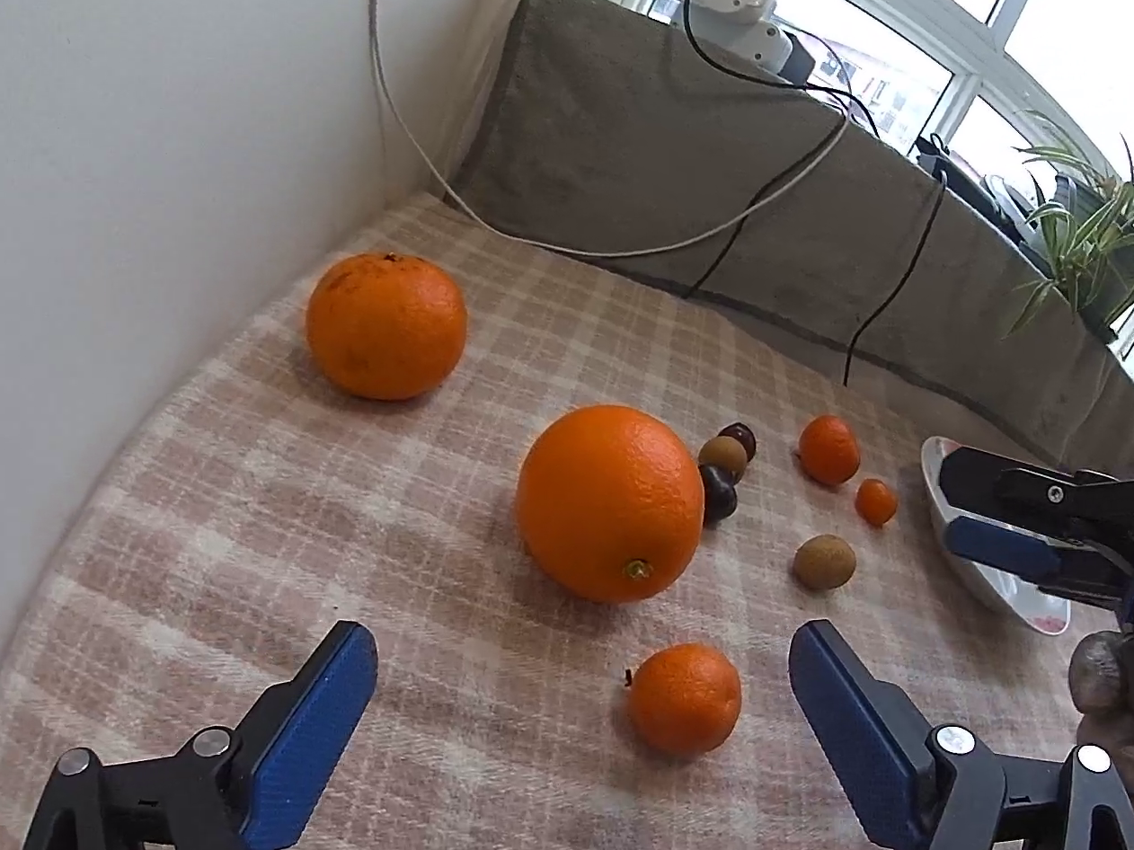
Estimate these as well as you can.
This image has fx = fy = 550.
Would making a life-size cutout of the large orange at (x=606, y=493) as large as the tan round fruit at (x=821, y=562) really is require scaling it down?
yes

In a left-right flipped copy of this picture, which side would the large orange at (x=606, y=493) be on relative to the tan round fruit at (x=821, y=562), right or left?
right

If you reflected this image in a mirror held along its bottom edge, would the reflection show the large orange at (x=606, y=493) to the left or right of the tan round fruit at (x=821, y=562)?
left

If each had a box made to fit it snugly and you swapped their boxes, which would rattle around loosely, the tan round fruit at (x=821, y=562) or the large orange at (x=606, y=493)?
the tan round fruit

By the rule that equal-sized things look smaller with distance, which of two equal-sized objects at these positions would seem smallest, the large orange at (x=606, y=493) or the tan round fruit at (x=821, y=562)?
the tan round fruit

